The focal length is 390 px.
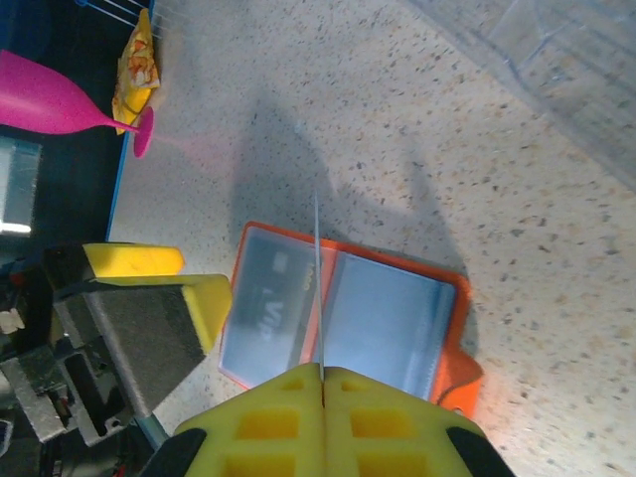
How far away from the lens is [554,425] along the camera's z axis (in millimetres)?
134

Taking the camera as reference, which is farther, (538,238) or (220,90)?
(220,90)

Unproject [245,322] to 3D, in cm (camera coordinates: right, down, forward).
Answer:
(-4.7, 5.1, 24.8)

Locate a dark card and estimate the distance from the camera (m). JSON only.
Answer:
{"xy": [270, 298], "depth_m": 0.238}

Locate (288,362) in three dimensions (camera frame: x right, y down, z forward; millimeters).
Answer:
(-18, 70, 226)

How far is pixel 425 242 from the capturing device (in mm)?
183

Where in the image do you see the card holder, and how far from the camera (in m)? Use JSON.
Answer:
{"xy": [397, 323], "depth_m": 0.180}

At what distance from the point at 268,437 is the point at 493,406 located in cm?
11.2

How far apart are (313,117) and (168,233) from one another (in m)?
0.245

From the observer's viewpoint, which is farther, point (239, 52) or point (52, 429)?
point (239, 52)

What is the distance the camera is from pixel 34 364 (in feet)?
0.514

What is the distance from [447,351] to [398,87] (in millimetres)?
137

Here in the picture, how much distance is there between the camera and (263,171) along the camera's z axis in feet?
0.981

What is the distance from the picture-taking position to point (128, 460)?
0.397 meters

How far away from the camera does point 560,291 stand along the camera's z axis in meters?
0.138

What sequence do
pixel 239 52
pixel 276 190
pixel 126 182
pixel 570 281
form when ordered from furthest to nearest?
pixel 126 182 → pixel 239 52 → pixel 276 190 → pixel 570 281

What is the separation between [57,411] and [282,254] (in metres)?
0.131

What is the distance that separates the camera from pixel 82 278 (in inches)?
9.75

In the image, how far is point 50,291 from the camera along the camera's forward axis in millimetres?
200
